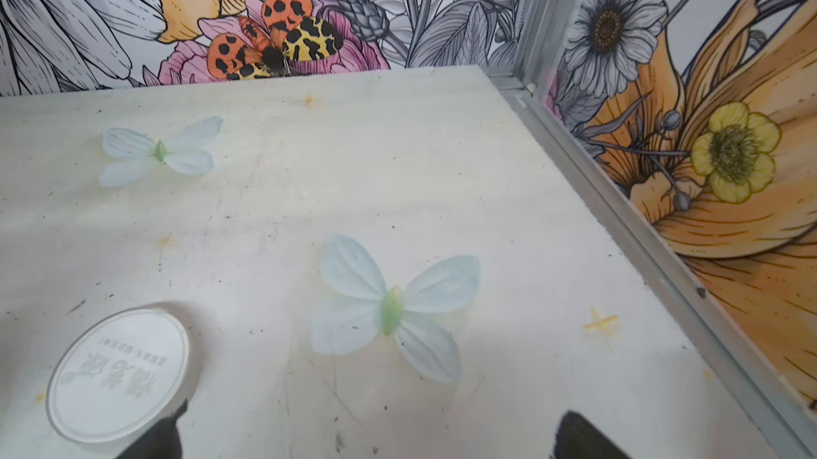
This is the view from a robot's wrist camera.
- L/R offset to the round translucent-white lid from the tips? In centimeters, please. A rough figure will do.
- 13 centimeters left
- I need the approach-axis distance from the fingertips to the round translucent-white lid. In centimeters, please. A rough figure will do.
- 7 centimeters
